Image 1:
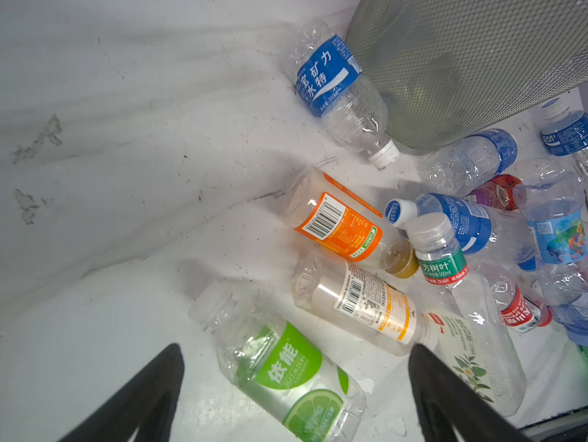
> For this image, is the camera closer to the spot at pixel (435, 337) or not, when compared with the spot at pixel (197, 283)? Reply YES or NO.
NO
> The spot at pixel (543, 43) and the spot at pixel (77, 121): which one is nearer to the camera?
It looks like the spot at pixel (543, 43) is nearer.
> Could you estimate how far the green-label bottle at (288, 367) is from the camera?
0.192 m, roughly.
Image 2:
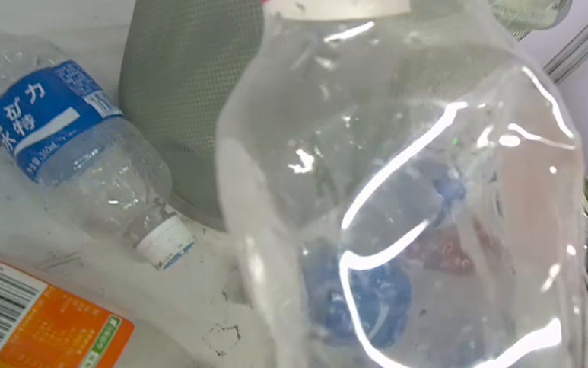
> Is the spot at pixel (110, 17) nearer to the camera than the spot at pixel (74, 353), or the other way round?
The spot at pixel (74, 353) is nearer the lens.
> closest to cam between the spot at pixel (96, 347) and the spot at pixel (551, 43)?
The spot at pixel (96, 347).
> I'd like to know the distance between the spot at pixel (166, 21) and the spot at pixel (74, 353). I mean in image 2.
Around 0.181 m.
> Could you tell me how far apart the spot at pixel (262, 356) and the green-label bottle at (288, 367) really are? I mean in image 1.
About 0.021 m.
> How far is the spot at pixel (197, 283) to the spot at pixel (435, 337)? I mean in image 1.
About 0.256 m.
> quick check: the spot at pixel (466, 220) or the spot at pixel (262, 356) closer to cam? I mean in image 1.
Should be the spot at pixel (262, 356).
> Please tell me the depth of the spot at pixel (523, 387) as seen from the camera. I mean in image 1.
0.259 m or so.
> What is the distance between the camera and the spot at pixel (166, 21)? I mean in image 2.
0.348 m.
